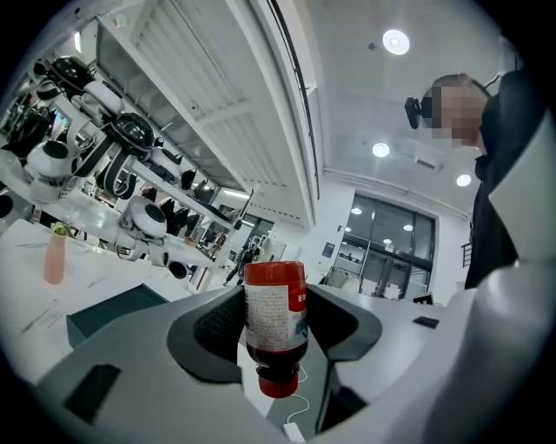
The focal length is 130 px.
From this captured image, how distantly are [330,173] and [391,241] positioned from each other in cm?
330.1

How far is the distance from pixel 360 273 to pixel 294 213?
2.92 metres

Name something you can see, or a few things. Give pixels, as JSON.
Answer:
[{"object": "pink bottle", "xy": [55, 258]}, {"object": "teal box", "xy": [112, 310]}]

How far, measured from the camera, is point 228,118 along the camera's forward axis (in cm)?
169.8

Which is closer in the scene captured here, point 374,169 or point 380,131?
point 380,131

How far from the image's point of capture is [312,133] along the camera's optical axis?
8.041 ft

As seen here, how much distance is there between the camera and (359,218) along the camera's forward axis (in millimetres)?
4229

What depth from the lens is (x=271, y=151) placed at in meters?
2.09

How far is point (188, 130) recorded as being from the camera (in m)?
0.71

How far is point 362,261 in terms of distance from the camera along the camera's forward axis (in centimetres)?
366.9

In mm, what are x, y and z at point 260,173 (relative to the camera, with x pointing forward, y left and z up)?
(2930, 346, 1157)

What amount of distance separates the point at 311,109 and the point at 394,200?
4.13m

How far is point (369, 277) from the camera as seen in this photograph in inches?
135.45

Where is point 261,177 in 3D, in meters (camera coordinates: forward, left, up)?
(3.090, 0.342, 1.106)

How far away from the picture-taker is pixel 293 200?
315.5 centimetres

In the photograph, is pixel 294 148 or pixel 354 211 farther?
pixel 354 211

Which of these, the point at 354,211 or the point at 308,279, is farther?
the point at 354,211

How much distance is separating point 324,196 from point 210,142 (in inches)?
178.46
